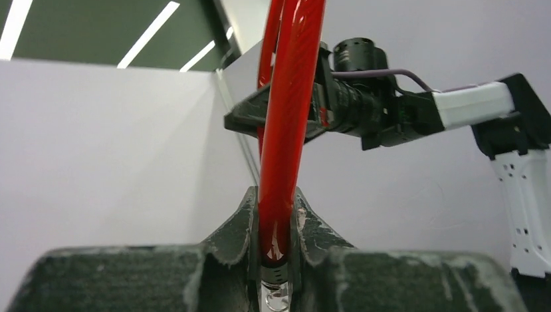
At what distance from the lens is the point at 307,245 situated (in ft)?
0.25

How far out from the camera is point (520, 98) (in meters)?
0.44

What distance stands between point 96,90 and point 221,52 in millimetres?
899

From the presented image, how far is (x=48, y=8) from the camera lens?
3.962 ft

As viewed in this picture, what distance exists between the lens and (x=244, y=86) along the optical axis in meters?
1.13

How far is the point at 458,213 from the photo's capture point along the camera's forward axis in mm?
763

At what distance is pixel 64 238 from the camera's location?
25.84 inches

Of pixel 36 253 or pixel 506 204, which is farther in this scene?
pixel 36 253

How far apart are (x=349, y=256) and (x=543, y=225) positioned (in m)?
0.58

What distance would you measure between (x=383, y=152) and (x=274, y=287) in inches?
32.22

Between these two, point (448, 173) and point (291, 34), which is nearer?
point (291, 34)

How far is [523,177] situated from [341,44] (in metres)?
0.37

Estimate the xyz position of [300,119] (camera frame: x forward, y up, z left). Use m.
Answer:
(0.088, 0.011, -0.008)

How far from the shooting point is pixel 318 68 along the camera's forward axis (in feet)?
0.97

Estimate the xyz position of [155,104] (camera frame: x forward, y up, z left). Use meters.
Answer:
(0.947, 0.168, 0.393)

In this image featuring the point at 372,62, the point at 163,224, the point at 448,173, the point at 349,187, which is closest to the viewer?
the point at 372,62

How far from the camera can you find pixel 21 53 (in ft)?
4.09

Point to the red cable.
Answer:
(287, 128)
